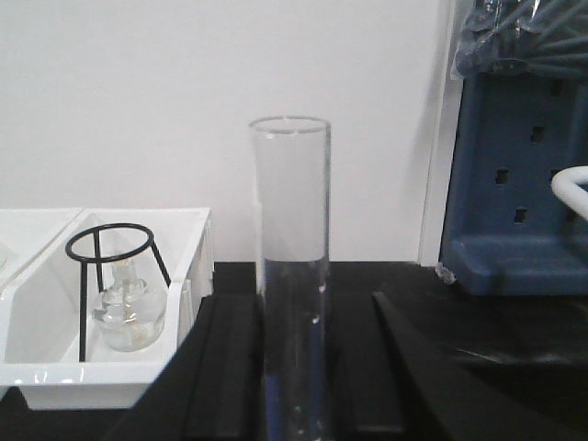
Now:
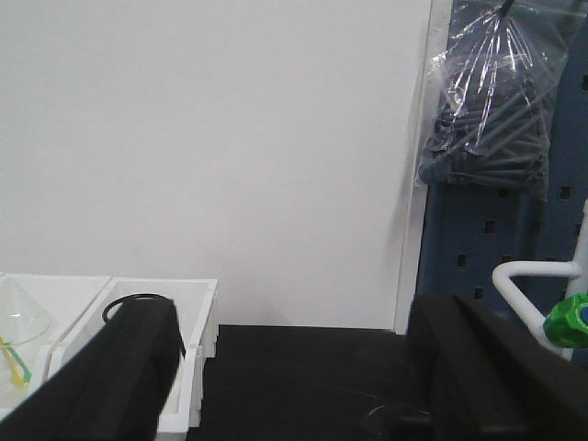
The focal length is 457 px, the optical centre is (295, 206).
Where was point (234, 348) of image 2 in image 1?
[234, 286]
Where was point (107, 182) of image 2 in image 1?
[72, 94]
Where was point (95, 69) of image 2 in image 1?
out of view
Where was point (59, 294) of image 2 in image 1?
[24, 229]
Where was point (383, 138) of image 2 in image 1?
[408, 25]
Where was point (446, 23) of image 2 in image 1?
out of view
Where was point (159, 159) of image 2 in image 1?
[131, 63]
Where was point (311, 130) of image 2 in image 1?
[318, 17]
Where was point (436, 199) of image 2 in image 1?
[474, 101]
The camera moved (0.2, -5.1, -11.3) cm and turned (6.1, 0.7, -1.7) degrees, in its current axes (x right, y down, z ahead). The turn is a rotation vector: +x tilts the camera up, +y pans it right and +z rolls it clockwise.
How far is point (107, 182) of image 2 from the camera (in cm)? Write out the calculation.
Match in image 1: (72, 94)
Lens distortion: small
Without the rotation = (72, 94) rotated by (-6.1, -0.7, 1.7) degrees = (72, 137)
Disparity in y = 137 - 182 = -45 px
Pixels from centre = 137 - 206 = -69 px
Depth = (focal length * move down - pixels from centre * move ahead) / disparity = (457 * (-5.1) - (-69) * (-11.3)) / (-45) = (-2330.7 - 779.7) / (-45) = -3110.4 / (-45) = 69.1 cm
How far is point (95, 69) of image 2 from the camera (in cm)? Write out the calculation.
Match in image 1: out of view, so can't triangulate
Depth: about 65.5 cm
